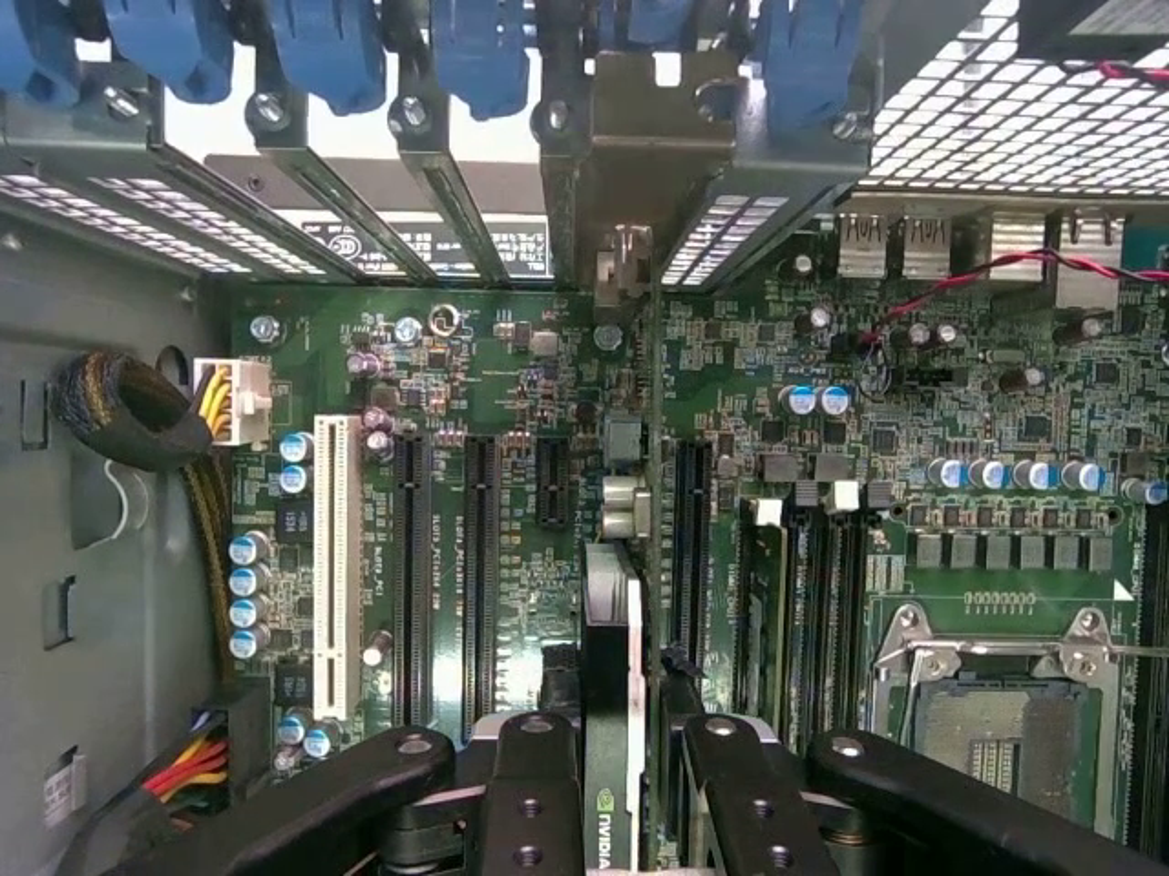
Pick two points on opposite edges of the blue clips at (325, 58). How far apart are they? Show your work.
Physical size ≈ 1.3 cm
Endpoints: (280, 58), (384, 58)
Size in the image = 384 - 280 = 104 px
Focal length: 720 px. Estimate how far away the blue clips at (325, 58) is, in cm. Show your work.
Depth = focal length * physical size / size in the image = 720 * 1.3 / 104 = 9.0 cm
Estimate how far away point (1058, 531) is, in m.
0.21
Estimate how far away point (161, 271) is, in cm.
18.4
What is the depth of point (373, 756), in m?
0.10
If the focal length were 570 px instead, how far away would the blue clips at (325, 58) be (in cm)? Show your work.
Depth = focal length * physical size / size in the image = 570 * 1.3 / 104 = 7.1 cm
